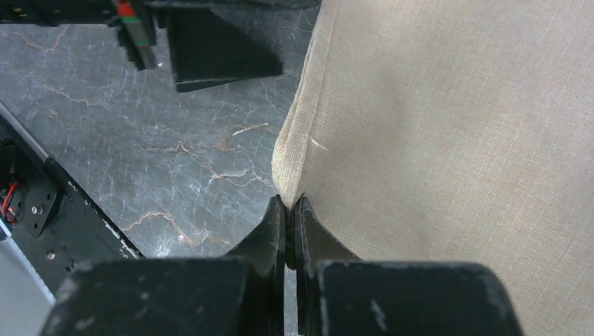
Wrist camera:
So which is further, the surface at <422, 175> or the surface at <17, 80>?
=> surface at <17, 80>
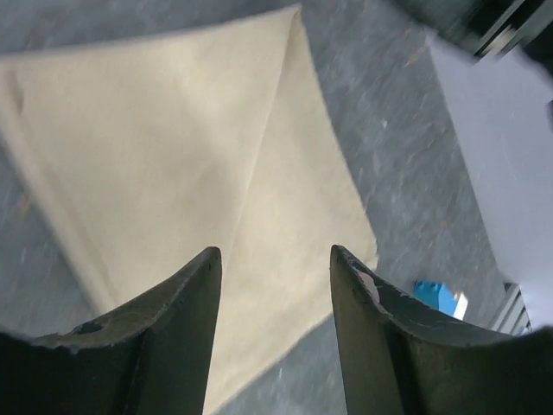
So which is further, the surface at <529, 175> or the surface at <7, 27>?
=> surface at <529, 175>
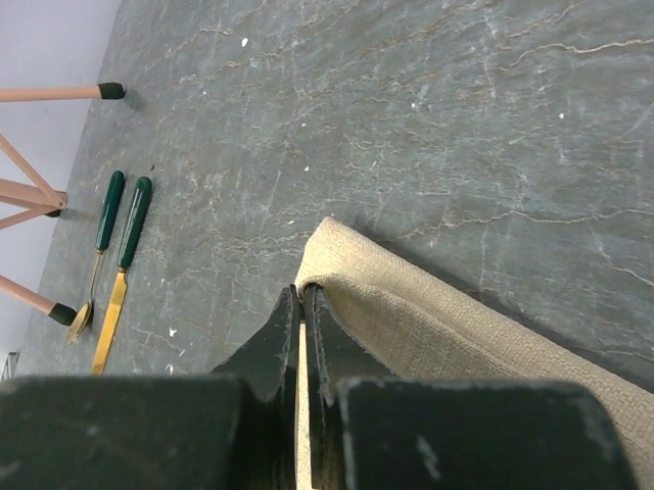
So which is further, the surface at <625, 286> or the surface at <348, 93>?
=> surface at <348, 93>
